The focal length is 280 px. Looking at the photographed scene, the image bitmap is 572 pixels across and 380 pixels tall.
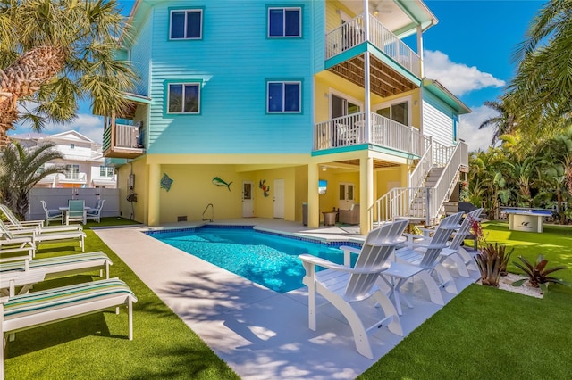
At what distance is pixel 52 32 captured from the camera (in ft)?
23.2

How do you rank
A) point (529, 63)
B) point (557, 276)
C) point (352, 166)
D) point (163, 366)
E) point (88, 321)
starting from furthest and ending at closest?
point (352, 166) → point (529, 63) → point (557, 276) → point (88, 321) → point (163, 366)

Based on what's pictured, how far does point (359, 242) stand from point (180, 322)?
22.8ft

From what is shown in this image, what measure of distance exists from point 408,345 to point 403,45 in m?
13.8

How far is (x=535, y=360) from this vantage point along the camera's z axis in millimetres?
2826

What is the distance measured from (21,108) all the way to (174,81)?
5.58 meters

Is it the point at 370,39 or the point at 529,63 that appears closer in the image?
the point at 529,63

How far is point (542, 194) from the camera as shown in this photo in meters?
15.2

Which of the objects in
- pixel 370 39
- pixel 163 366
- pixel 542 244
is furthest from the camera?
pixel 370 39

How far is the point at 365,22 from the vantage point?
1048 centimetres

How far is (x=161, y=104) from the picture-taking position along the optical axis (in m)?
12.8

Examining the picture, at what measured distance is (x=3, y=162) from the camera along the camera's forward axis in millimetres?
11859

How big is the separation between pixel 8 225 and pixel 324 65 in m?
12.4

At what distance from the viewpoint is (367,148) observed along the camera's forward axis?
10109 mm

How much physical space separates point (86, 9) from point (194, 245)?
768 centimetres

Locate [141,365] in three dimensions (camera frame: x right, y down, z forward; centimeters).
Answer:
(-140, 171, 272)

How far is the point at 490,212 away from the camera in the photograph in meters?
17.0

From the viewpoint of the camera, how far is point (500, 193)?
16.3 m

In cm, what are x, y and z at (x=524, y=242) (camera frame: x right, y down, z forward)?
(813, 179, 953)

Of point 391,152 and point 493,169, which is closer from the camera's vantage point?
point 391,152

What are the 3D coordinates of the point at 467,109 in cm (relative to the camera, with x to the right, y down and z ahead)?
(1142, -508, 1753)

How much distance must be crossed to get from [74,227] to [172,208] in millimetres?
6962
